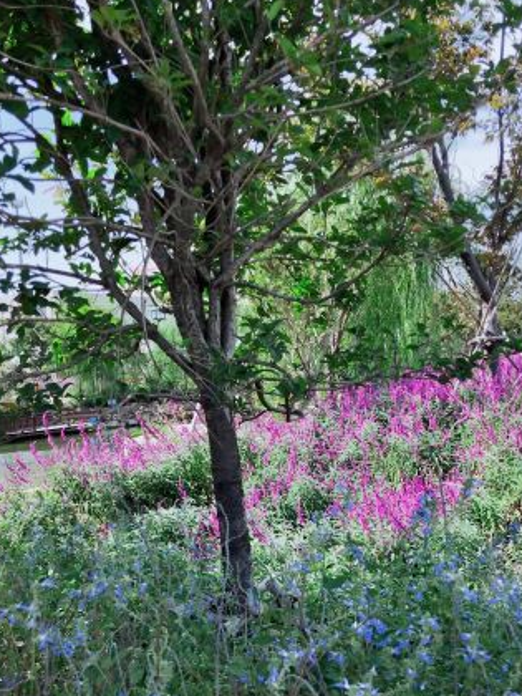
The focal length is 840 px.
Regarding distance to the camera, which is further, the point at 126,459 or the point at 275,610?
the point at 126,459

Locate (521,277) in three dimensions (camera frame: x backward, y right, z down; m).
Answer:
(-13.71, 4.20, -1.12)

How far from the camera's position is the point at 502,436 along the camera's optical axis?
591cm

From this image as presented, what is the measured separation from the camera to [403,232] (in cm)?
332

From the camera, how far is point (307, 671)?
6.37 ft

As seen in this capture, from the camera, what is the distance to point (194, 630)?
255cm

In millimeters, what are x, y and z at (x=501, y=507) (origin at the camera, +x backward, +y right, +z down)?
(-4839, 1410, 936)

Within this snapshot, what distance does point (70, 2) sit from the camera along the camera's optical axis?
121 inches

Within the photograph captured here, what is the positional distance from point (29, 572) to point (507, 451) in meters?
3.66

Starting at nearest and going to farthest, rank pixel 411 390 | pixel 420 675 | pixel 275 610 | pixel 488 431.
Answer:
1. pixel 420 675
2. pixel 275 610
3. pixel 488 431
4. pixel 411 390

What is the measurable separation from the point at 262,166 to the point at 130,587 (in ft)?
5.01

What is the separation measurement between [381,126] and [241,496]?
150 cm

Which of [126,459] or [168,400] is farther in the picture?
[126,459]

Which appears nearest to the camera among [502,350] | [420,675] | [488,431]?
[420,675]

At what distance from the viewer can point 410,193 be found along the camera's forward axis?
323cm

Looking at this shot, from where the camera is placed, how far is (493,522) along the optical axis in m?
4.74

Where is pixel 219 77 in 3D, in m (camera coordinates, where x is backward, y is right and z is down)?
(-3.24, -0.15, -0.99)

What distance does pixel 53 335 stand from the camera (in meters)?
3.67

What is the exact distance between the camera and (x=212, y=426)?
3.28 metres

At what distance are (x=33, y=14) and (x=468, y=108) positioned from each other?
1.55m

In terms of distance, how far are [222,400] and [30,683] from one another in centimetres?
115

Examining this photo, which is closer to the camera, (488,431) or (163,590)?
(163,590)

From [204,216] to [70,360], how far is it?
0.76m
